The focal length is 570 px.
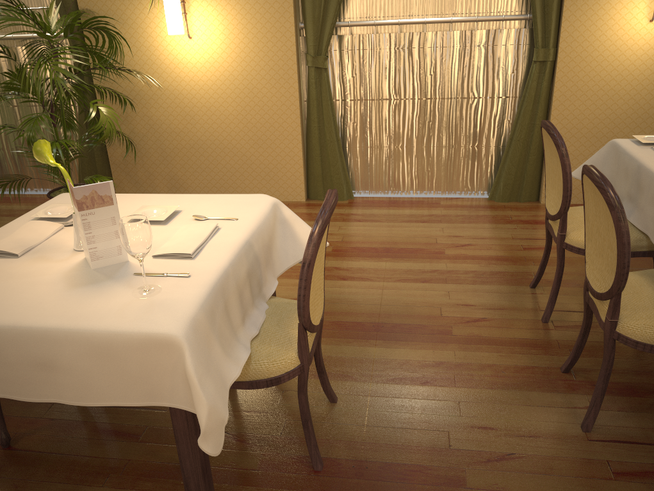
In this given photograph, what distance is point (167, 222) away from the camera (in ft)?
7.16

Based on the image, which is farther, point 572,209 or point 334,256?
point 334,256

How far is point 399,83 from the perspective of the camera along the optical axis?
4325 millimetres

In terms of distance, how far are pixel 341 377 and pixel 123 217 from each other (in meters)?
1.27

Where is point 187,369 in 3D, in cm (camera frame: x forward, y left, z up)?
(144, 35, -31)

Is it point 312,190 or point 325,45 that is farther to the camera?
point 312,190

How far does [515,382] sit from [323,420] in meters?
0.83

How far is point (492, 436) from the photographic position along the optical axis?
211 cm

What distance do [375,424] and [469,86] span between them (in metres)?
2.93

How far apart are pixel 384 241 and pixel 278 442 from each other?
1940 millimetres

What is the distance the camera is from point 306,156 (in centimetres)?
458

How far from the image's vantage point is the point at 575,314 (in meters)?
2.87

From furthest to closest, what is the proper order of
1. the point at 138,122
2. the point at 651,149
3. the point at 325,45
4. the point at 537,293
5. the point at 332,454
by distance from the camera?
the point at 138,122 → the point at 325,45 → the point at 537,293 → the point at 651,149 → the point at 332,454

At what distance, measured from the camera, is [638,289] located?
2.07 meters

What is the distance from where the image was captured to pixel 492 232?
12.7 ft

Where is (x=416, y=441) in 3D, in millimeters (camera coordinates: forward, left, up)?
(2101, -332, -726)

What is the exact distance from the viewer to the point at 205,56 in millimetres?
4281

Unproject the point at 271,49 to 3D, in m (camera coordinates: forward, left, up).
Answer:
(4.19, 0.41, 1.44)

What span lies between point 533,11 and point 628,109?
0.96 meters

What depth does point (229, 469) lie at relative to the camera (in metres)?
2.02

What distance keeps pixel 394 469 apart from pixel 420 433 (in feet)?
0.68

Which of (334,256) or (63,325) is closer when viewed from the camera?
(63,325)

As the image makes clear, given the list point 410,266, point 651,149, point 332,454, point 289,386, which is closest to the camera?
point 332,454
